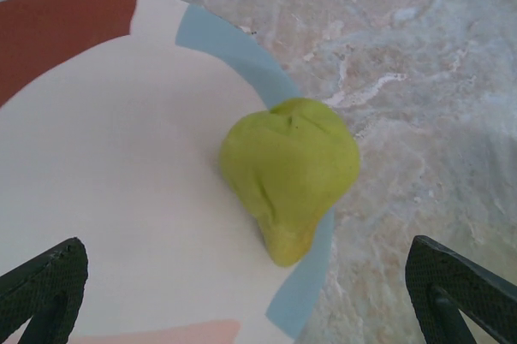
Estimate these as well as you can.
> Measured horizontally, which side edge of the photo is a shorter distance from the plate at column 109, row 91: left or right?
left
> If the wrist turned the camera away from the plate at column 109, row 91, would it be turning right or left?
right
